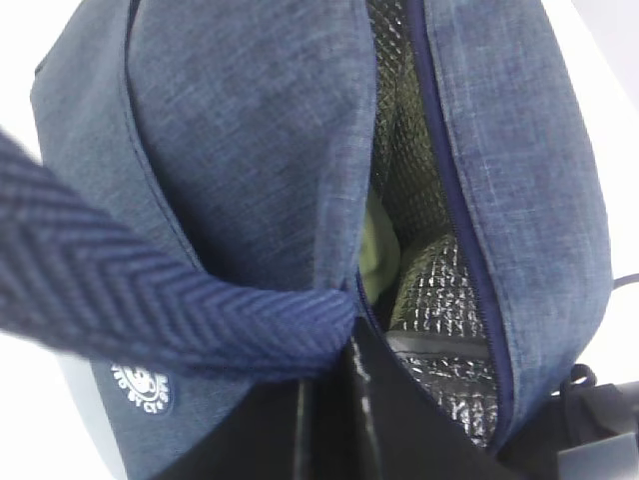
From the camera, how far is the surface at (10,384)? About 0.250 m.
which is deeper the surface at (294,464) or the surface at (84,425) The surface at (84,425), it's more distant.
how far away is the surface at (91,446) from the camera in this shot That's 0.261 m.
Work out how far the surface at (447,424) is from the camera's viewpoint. About 0.080 m from the camera.
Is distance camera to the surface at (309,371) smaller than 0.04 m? no
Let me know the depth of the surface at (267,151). Roughly 0.109 m from the viewpoint.
